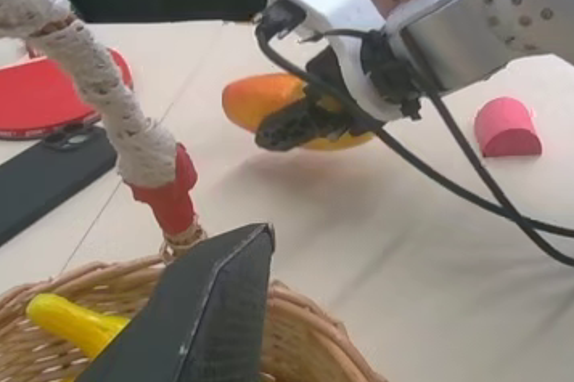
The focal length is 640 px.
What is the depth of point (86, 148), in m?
0.527
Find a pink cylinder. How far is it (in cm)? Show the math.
Location: (510, 125)
Edges: (475, 130), (534, 125)
Apparent size = √((534 − 475)² + (130 − 125)²) = 59 px
True size ≈ 4.6 cm
Distance = focal length × true size ÷ apparent size = 640 × 4.6 ÷ 59 = 49.9 cm
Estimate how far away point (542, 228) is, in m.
0.406
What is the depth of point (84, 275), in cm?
27.5
